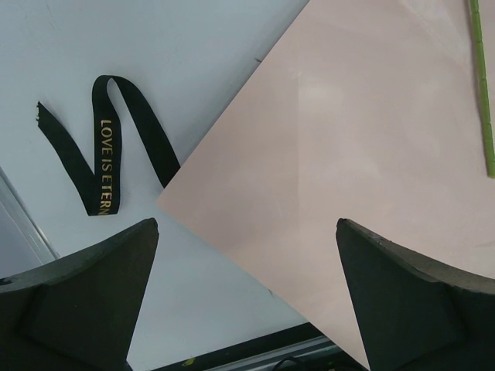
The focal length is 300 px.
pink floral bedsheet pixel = not in this picture
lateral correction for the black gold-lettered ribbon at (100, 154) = left
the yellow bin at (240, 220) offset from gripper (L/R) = not in view
